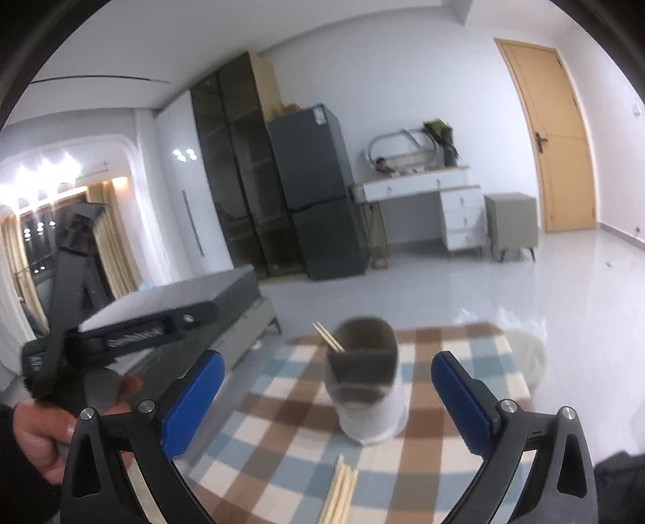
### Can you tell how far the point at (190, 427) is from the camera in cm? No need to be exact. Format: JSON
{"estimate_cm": 7}

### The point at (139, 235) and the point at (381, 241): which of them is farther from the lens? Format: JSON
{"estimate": "point at (139, 235)"}

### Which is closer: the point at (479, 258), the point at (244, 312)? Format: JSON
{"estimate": "point at (244, 312)"}

